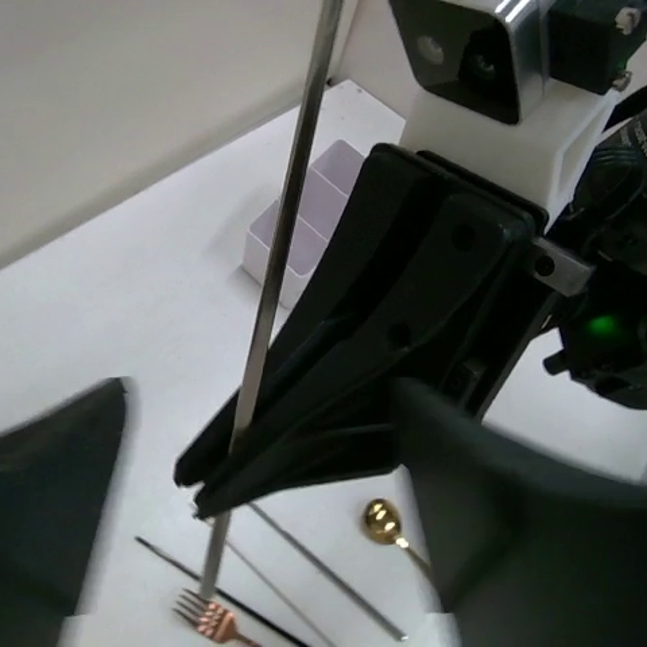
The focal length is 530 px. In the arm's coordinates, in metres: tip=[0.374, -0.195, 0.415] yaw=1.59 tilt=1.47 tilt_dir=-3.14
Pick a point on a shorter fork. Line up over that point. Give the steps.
Shorter fork: at (206, 616)
Going straight down, the gripper lands at: (250, 409)
Error right in the picture ≈ 0.011 m, ignoring height (the point only appears left of the landing spot because of the viewpoint)
Error up in the picture ≈ -0.025 m
Picture right, in the arm's axes = (cos(yaw), sin(yaw)) = (cos(1.59), sin(1.59)) = (-0.019, 1.000)
Picture up, in the arm's axes = (-sin(yaw), cos(yaw)) = (-1.000, -0.019)
Move = error right × picture right + error up × picture up = 0.011 × (-0.019, 1.000) + (-0.025) × (-1.000, -0.019) = (0.025, 0.011) m
Goal = tip + move = (0.374, -0.195) + (0.025, 0.011) = (0.399, -0.184) m
Distance to move = √(0.025² + 0.011²) = 0.027 m
Lined up already (within 0.02 m)? 0.027 ≥ 0.02, so no
